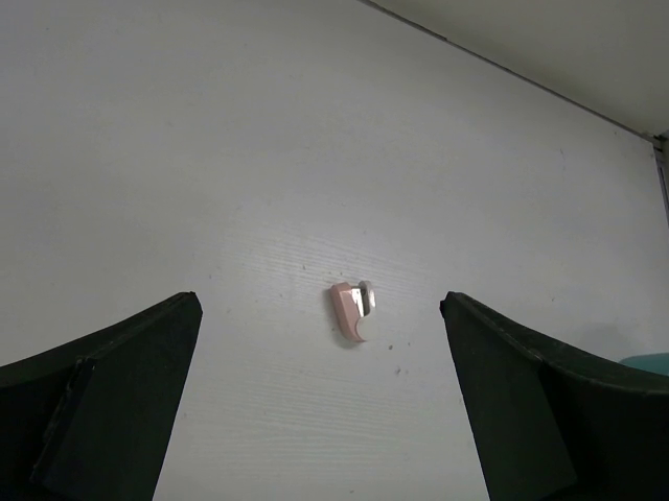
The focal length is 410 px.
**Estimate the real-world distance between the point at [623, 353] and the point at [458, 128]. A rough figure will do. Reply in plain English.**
About 41 centimetres, straight-line.

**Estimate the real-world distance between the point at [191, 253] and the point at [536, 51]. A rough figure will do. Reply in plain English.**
About 63 centimetres, straight-line.

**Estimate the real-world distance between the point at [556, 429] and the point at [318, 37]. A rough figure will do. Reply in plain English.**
About 57 centimetres, straight-line.

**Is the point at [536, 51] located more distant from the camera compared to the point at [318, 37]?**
Yes.

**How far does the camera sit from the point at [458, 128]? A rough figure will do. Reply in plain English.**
I'd estimate 59 centimetres.

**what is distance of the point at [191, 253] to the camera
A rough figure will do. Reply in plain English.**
Around 40 centimetres.

